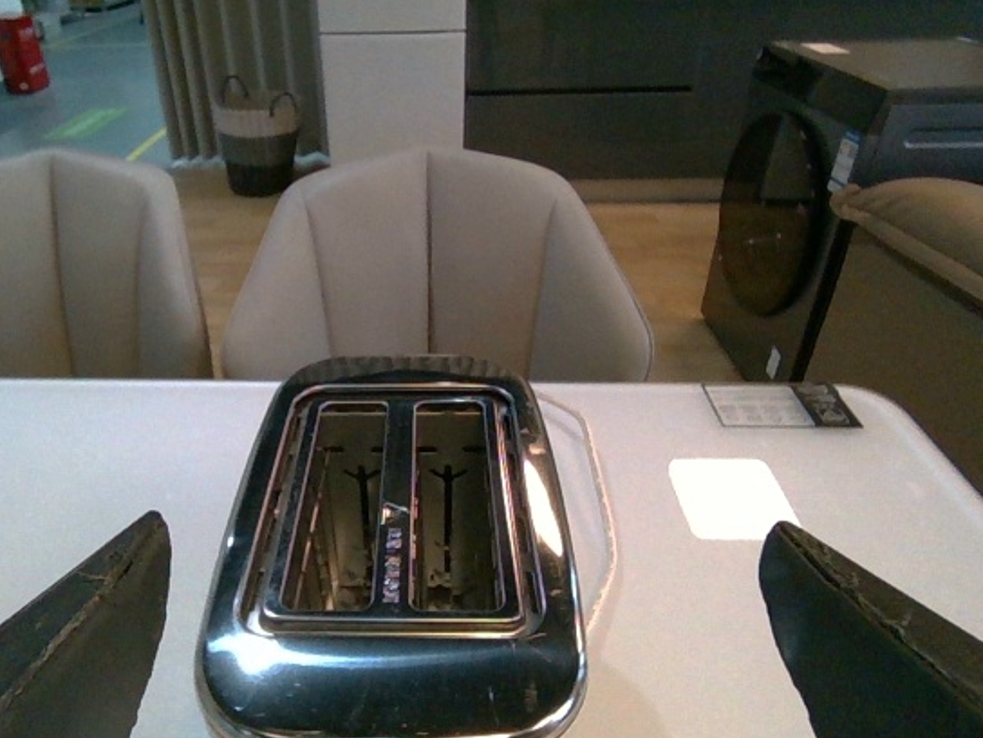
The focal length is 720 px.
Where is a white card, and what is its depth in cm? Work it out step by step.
Location: (730, 498)
Edges: (678, 500), (786, 500)
Size in the image = 786 - 678 = 108 px
Actual size: about 9.5 cm
Distance from the camera = focal length * actual size / size in the image = 720 * 9.5 / 108 = 63.3 cm
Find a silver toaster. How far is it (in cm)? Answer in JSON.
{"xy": [396, 556], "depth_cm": 30.9}
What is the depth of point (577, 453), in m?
0.674
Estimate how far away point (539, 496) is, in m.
0.338
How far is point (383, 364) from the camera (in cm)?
43.7
